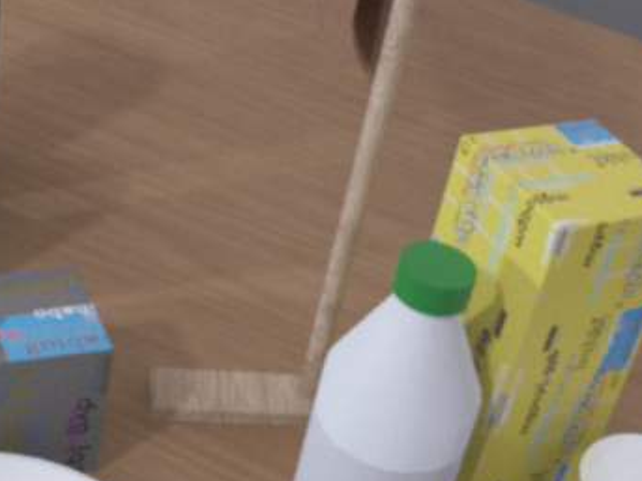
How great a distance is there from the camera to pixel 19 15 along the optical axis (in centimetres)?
100.0

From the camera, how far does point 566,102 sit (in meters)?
1.063

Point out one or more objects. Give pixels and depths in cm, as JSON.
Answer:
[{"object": "bottle", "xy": [379, 463], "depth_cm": 52.0}, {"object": "box", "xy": [543, 326], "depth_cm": 52.8}]

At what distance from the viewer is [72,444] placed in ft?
2.062

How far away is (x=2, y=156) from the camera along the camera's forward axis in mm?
847

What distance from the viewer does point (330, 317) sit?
2.197ft

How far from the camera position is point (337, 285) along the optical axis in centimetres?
65.9
